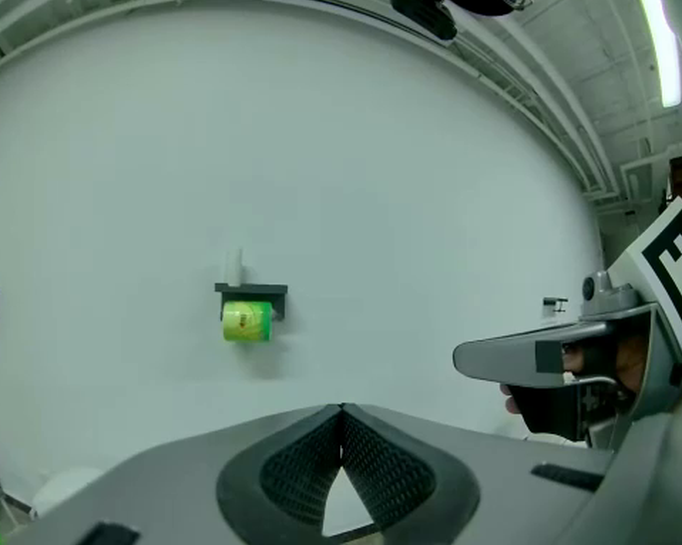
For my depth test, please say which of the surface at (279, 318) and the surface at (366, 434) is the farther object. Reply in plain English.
Probably the surface at (279, 318).
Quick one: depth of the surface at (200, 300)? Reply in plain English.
501mm, roughly.
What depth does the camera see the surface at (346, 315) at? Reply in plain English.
The depth is 629mm.
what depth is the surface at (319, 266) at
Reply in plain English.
About 617mm from the camera.
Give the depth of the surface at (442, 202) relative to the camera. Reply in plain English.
Somewhere near 801mm.
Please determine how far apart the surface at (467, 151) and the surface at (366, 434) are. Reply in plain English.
Just about 1224mm.
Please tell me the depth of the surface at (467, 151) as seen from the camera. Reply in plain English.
Estimated at 904mm.
